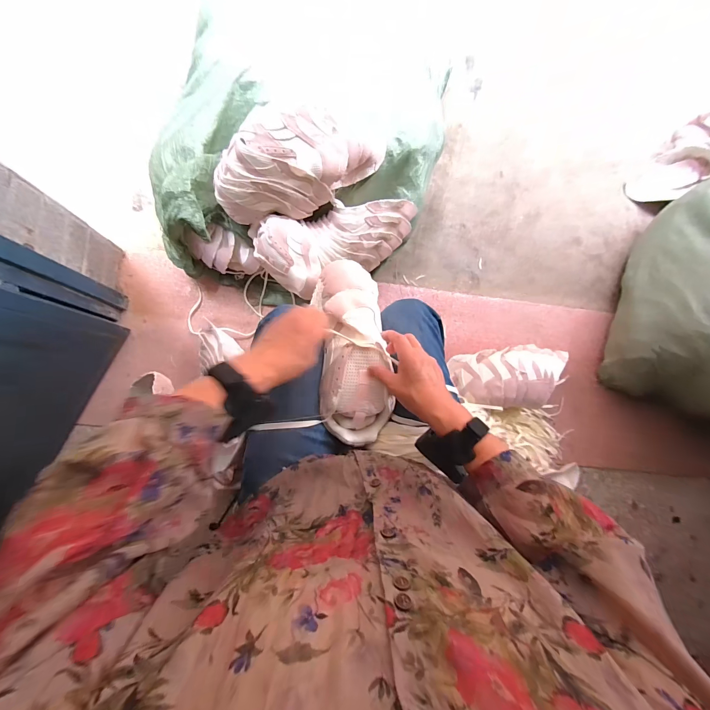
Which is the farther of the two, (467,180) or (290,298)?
(467,180)

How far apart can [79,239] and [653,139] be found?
1.909 meters

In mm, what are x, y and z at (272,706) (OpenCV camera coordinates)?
(-40, 171, 155)

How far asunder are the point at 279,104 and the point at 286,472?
67.4 centimetres

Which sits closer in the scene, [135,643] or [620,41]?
[135,643]

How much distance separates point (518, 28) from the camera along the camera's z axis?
54.81 inches

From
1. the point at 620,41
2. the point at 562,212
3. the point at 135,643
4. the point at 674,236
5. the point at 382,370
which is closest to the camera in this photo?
the point at 135,643

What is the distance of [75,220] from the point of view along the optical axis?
73.3cm

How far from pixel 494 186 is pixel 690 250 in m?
0.587

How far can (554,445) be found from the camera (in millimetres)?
990

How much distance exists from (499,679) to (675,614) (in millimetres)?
1398

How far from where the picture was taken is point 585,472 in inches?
39.69

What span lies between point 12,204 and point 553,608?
95.1 cm

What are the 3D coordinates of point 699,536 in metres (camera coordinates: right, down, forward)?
(1.107, 0.584, 1.024)

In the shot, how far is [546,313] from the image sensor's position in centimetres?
104.8

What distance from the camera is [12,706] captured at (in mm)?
144

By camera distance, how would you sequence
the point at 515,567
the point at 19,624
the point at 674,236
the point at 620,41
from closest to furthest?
the point at 19,624 < the point at 515,567 < the point at 674,236 < the point at 620,41

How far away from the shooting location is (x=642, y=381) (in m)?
0.918

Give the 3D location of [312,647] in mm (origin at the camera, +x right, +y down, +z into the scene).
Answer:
(-24, 167, 182)

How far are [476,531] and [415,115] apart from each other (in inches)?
35.08

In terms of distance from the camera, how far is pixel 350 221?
735 mm

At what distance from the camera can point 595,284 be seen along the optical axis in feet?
3.680
